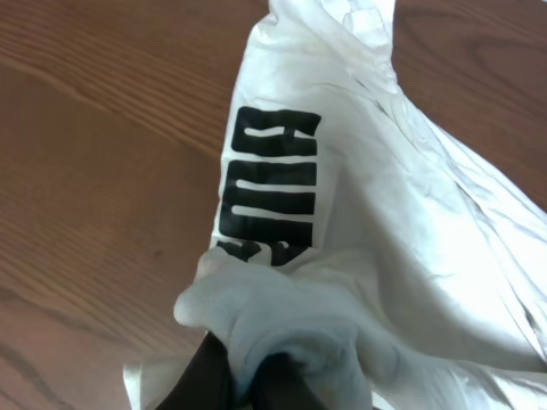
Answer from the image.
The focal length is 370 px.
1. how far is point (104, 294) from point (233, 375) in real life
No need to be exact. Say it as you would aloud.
twenty-eight centimetres
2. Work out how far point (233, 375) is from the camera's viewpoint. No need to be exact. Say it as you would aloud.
seven centimetres
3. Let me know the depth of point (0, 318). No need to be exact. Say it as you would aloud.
thirty centimetres
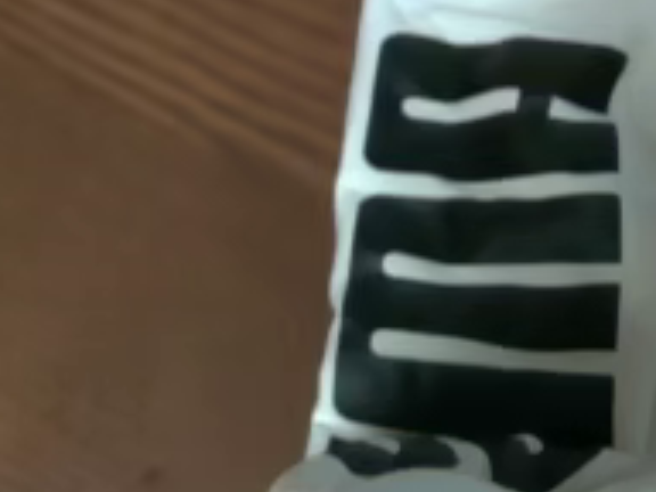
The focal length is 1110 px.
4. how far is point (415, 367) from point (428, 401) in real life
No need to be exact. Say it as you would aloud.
one centimetre
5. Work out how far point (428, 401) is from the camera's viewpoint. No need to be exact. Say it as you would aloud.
thirty-three centimetres
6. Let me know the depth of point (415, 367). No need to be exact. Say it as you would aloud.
thirty-three centimetres
